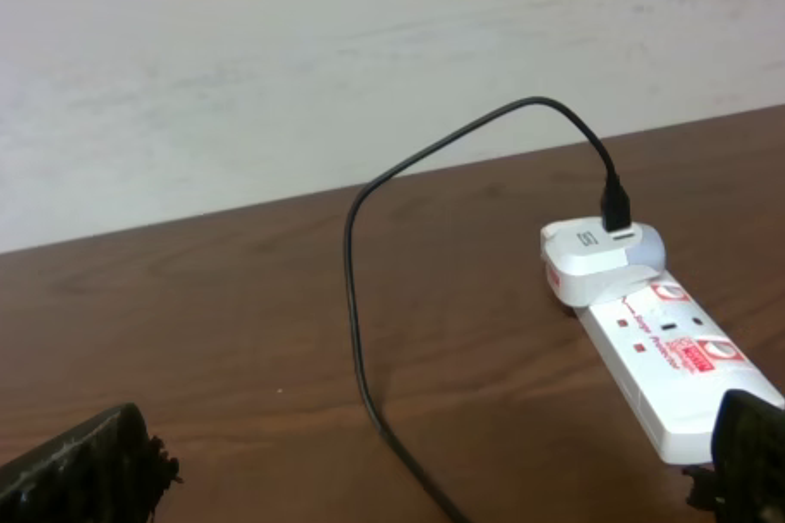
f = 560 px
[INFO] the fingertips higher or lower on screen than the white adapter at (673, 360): lower
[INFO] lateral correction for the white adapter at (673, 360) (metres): 0.13 to the right
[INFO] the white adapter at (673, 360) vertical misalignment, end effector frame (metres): 0.11 down
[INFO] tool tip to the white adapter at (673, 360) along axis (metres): 0.17
